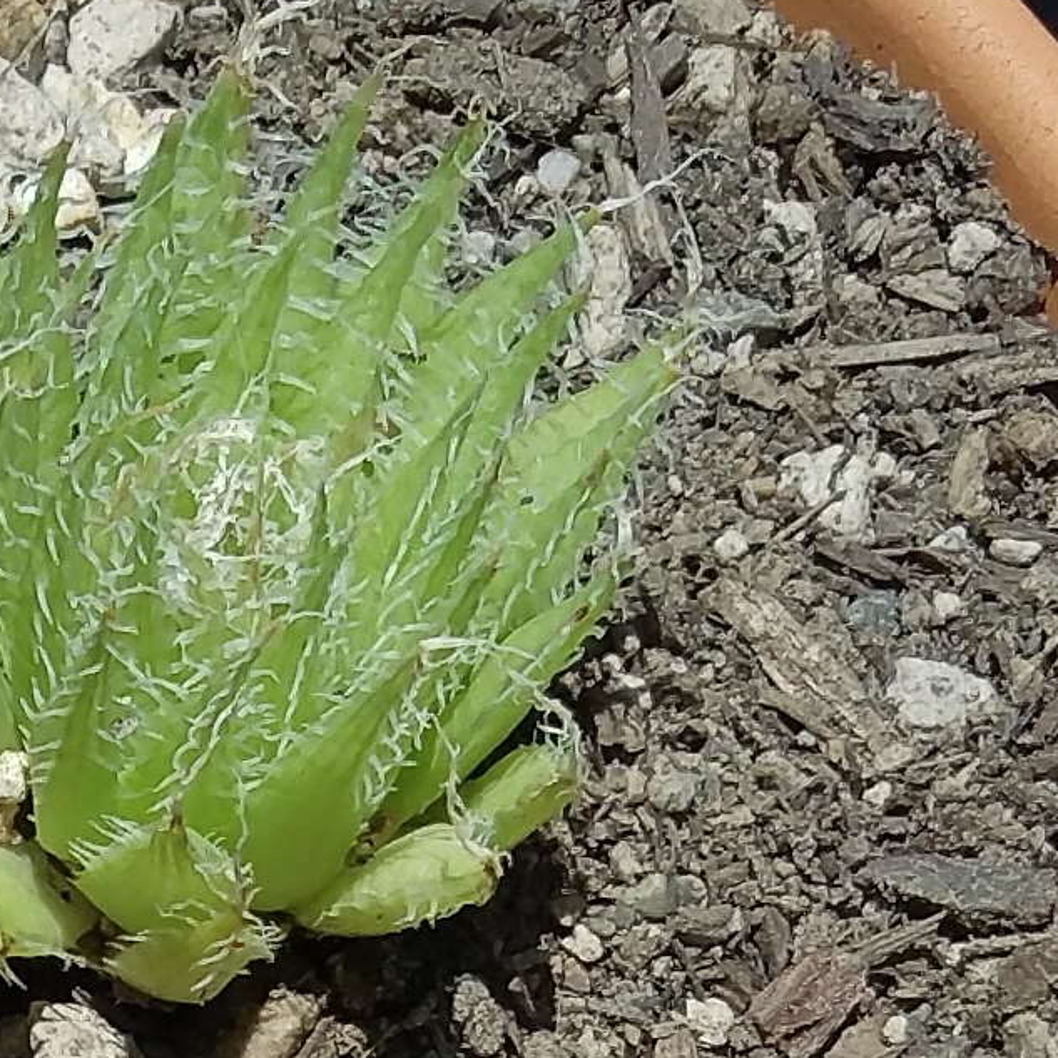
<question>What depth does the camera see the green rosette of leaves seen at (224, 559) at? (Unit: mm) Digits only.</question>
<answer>164</answer>
